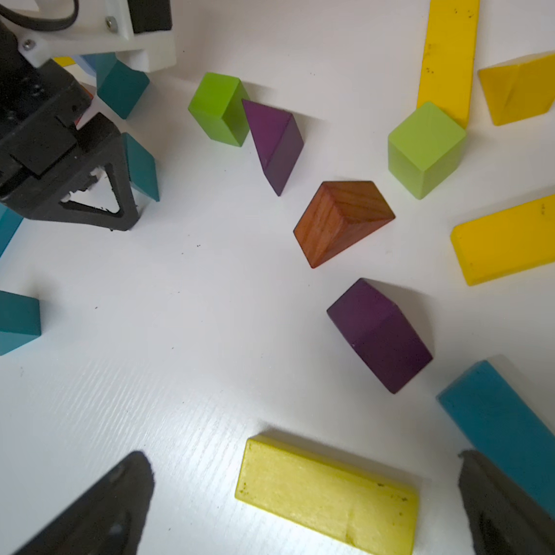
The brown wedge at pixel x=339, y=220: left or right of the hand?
Right, judging by the image.

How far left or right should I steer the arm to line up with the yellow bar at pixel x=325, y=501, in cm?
Roughly 1.2 cm right for the yellow bar at pixel x=325, y=501.

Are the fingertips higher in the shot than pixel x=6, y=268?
No.

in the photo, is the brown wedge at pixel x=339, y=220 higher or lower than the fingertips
The brown wedge at pixel x=339, y=220 is higher in the photo.

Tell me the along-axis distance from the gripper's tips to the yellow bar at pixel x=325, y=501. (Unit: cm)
3.8 cm.

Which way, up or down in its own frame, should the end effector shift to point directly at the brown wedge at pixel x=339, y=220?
In gripper coordinates, the vertical direction toward the brown wedge at pixel x=339, y=220 is up.

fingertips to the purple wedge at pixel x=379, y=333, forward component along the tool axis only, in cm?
It's 7.3 cm.

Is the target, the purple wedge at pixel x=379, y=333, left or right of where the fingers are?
For the purple wedge at pixel x=379, y=333, it's right.

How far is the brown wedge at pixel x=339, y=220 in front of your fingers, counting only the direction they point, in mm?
About 111 mm, forward only.

